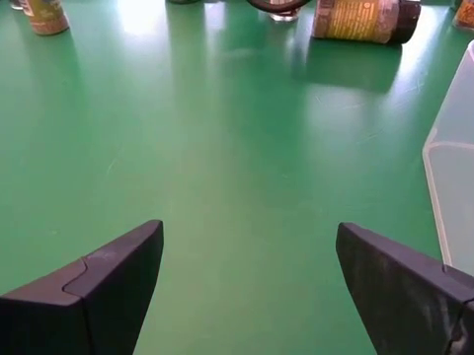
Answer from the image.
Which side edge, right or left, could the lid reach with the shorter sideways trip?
Right
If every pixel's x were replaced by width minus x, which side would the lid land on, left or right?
Left
